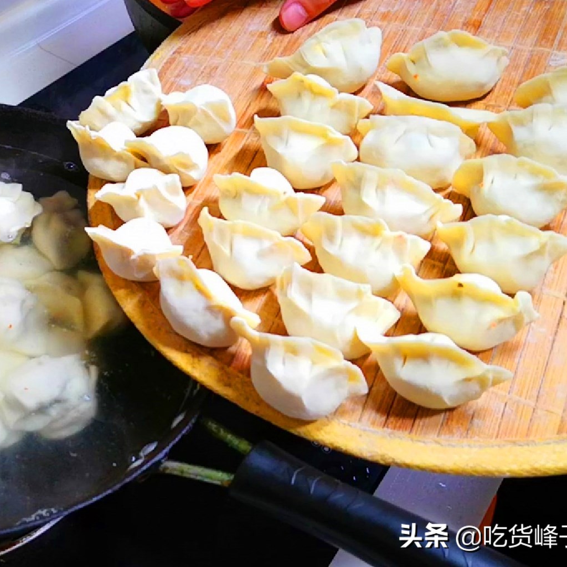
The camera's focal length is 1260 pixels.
Compute the depth of the pleated dumpling @ <433, 369> in camera coordinates. Roughly is fine. Reply in plain English.
=> The picture puts the pleated dumpling @ <433, 369> at a depth of 60 centimetres.
Compute the depth of the point at <201, 195> in camera coordinates. Roughly is fine. Reply in plain English.
=> The picture puts the point at <201, 195> at a depth of 72 centimetres.
Compute the depth of the point at <16, 392> in camera coordinates. Roughly is fine. Reply in plain English.
=> The picture puts the point at <16, 392> at a depth of 69 centimetres.
Compute the depth of the point at <427, 449> in camera coordinates. Roughly is fine. Reply in plain English.
=> The picture puts the point at <427, 449> at a depth of 60 centimetres.
Compute the depth of the point at <410, 81> in camera coordinates. Roughly is fine. Reply in plain English.
=> The picture puts the point at <410, 81> at a depth of 77 centimetres.
Tell me how far it is between the pleated dumpling @ <433, 369> and the point at <410, 81>. Roughly is fine. Reply in plain English.
=> The real-world distance between the pleated dumpling @ <433, 369> and the point at <410, 81> is approximately 24 centimetres.
